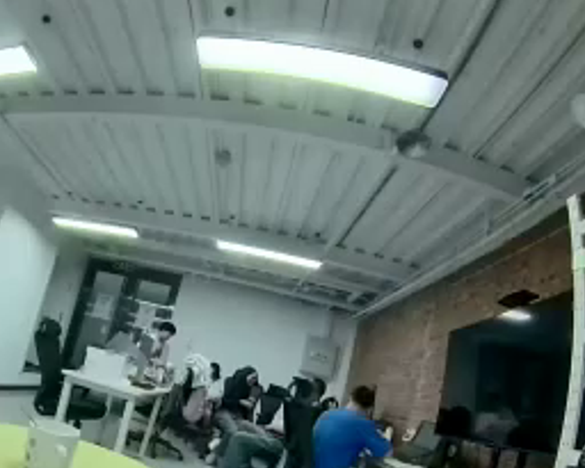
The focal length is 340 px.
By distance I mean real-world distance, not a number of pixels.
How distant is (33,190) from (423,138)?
182.43 inches

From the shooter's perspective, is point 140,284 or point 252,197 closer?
point 252,197

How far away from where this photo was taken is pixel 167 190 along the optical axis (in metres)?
4.16

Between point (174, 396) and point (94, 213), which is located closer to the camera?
point (174, 396)

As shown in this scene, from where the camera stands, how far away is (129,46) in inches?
91.03

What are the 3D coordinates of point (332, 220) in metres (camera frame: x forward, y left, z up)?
(4.296, -0.461, 0.161)

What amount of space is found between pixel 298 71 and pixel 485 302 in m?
2.57

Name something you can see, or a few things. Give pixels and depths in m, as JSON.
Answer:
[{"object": "cup", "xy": [49, 448], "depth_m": 0.421}]

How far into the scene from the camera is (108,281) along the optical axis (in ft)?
15.59

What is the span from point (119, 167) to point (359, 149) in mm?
2595

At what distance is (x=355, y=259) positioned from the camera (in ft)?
15.98

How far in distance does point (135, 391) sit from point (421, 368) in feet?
10.31

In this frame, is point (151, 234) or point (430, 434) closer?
point (430, 434)

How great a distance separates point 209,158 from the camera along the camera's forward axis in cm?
351.3

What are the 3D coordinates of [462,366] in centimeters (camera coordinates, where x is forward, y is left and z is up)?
(249.6, -129.9, -88.1)

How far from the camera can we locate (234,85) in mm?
2673

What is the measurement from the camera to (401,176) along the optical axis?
3.41 metres

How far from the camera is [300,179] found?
3.67 meters
